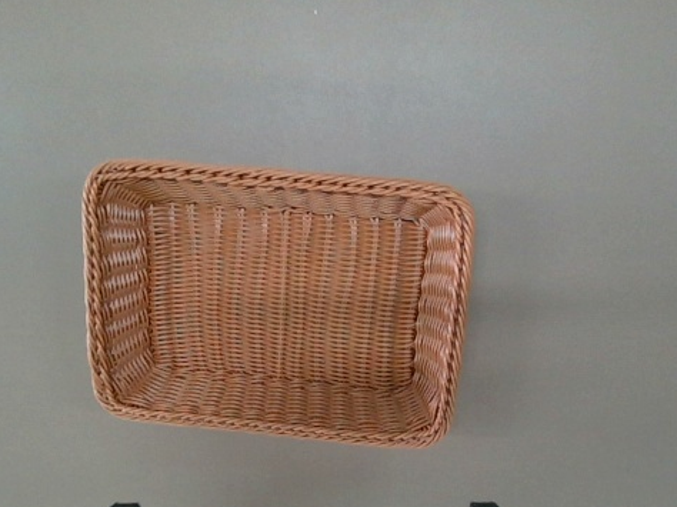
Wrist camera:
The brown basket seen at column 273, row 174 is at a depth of 17.5 inches.
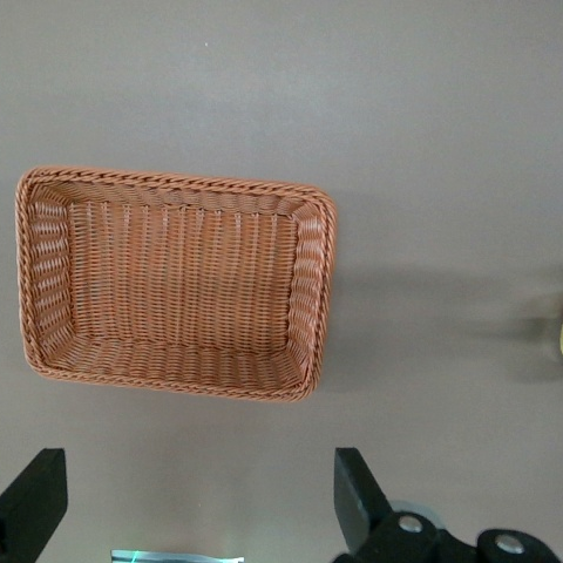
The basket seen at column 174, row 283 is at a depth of 21.8 inches.
